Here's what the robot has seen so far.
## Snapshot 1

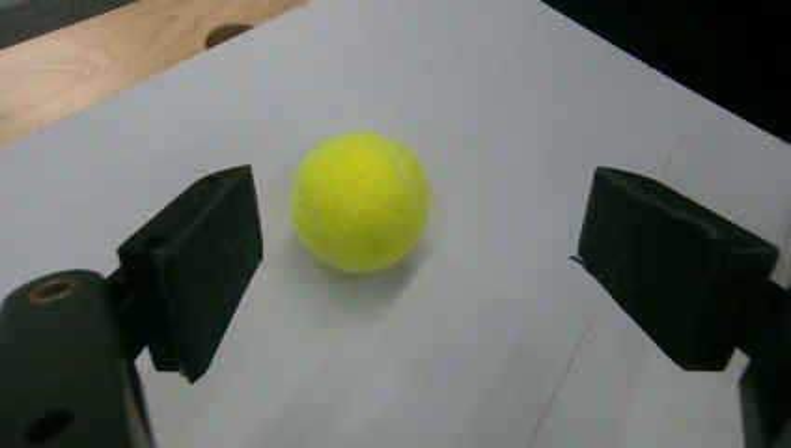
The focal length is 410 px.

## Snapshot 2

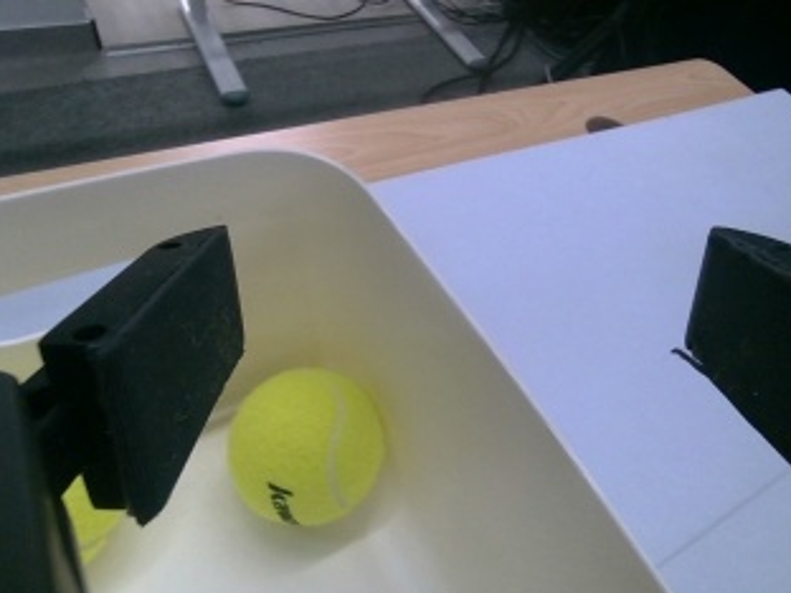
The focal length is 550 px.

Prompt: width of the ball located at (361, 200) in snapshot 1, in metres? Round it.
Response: 0.06 metres

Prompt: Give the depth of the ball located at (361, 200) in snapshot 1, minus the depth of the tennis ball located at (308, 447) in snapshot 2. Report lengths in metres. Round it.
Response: -0.06 metres

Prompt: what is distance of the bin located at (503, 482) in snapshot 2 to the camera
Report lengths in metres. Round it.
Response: 0.18 metres

